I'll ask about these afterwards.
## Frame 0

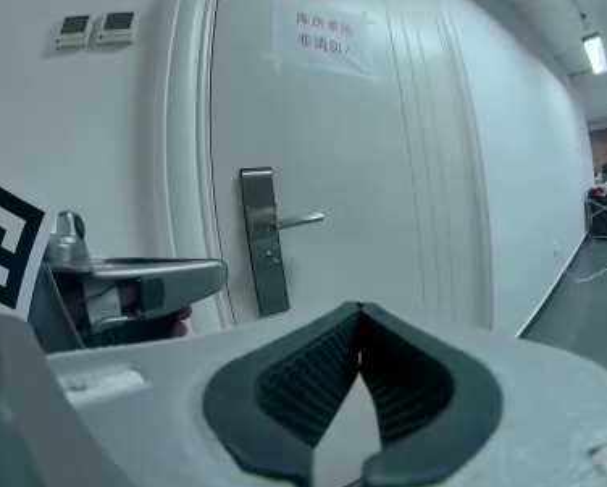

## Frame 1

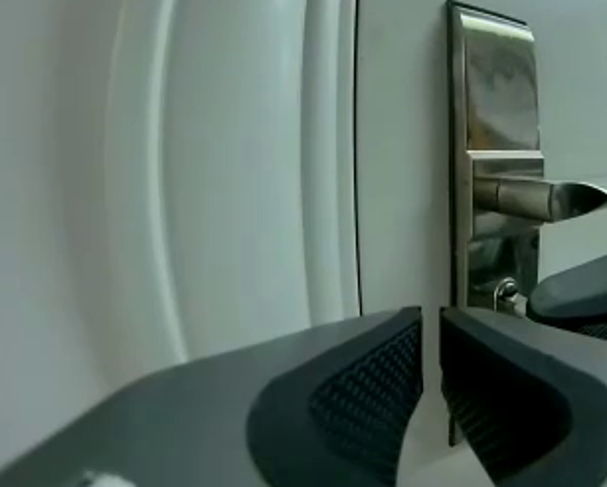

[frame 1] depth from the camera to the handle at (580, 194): 105 mm.
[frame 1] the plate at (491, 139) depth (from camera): 145 mm.
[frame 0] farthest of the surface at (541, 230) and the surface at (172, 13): The surface at (541, 230).
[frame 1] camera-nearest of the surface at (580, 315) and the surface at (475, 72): The surface at (580, 315).
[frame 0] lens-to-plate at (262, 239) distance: 545 mm.
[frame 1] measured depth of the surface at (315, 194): 151 mm.
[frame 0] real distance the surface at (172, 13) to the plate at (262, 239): 548 mm.
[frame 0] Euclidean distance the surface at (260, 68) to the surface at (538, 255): 1778 mm.
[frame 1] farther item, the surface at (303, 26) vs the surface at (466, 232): The surface at (466, 232).
